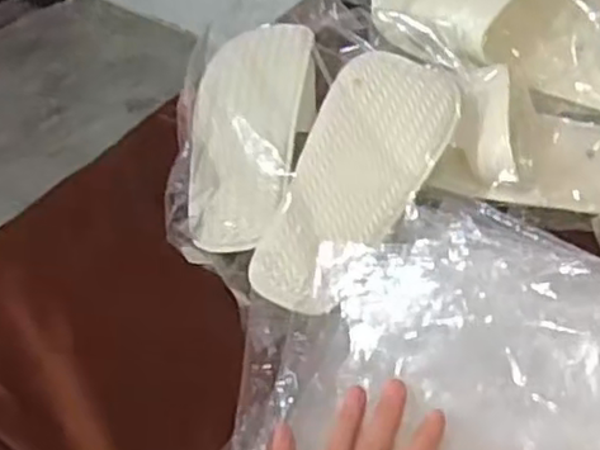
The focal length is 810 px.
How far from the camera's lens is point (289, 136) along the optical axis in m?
0.640

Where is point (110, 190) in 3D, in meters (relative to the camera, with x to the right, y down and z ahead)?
(-0.150, -0.027, 0.645)

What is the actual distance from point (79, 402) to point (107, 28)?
168.4 cm

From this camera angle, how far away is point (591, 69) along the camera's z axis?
66.7 cm

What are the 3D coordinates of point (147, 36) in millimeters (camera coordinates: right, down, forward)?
(-383, -476, 2041)

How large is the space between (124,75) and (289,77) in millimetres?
1452

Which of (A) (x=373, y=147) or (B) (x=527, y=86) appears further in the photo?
(B) (x=527, y=86)

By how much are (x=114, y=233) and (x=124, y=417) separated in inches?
5.91

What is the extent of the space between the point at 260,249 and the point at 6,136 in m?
1.563

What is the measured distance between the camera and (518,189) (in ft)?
2.078

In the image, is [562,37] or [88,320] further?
[562,37]

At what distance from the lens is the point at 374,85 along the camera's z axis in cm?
63.4

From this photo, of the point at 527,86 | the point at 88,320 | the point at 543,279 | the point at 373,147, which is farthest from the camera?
the point at 527,86

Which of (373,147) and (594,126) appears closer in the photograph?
(373,147)

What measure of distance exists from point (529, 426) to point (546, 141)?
0.256m

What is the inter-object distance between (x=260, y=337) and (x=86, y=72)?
5.410 ft

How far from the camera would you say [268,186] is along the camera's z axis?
1.972 ft

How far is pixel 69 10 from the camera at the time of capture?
2.230 m

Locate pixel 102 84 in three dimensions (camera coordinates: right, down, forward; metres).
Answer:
(-0.493, -0.351, 2.024)

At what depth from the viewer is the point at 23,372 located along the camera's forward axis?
530mm

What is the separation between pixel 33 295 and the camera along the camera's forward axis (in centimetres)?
56.8

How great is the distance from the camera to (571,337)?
0.484 meters

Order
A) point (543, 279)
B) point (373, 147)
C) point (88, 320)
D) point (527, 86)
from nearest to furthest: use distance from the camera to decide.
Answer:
point (543, 279)
point (88, 320)
point (373, 147)
point (527, 86)
